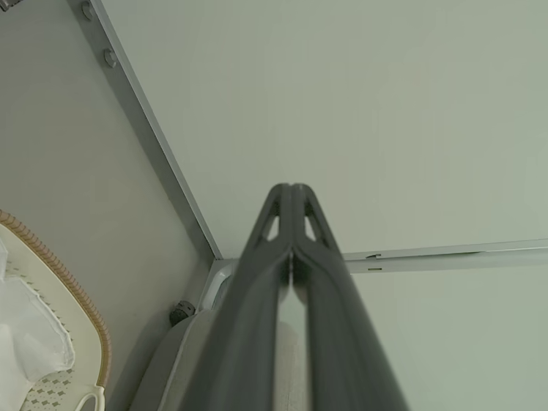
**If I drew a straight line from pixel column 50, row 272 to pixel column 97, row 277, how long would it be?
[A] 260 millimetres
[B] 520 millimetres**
A

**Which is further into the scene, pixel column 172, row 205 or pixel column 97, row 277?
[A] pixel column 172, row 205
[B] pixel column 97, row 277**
A

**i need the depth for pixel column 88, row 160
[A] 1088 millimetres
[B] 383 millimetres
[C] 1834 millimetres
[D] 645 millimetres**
D

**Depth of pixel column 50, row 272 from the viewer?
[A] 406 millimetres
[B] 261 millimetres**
A

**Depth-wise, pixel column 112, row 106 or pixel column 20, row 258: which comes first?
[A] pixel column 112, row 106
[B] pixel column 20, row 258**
B

